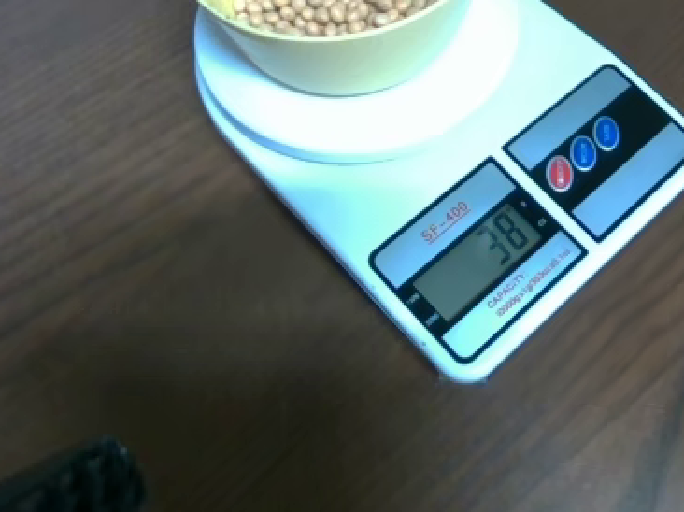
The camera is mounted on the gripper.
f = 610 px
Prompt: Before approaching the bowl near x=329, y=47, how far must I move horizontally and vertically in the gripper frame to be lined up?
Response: Left 3.3 cm, then up 4.8 cm.

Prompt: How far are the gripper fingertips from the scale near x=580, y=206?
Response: 16.9 cm.

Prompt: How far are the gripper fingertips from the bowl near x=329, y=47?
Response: 15.1 cm.

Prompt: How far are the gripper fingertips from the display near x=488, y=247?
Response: 14.6 cm.

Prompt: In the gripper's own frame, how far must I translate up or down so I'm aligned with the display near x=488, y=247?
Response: Down 2.6 cm.

